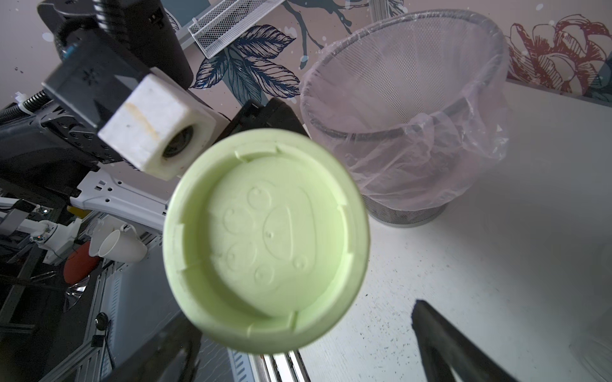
How far is the pale green lid from me, looking through this camera in cm?
8.6
Determine whether the pale green lid is narrower than 4 centimetres.
Nope
For this image, determine the depth of the pinkish plastic bag. Give it in cm.
39.3
